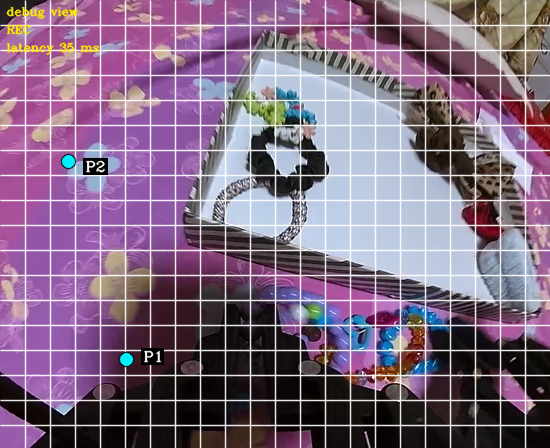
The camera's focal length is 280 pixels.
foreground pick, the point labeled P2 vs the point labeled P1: point labeled P1
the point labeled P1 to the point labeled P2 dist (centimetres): 14.4
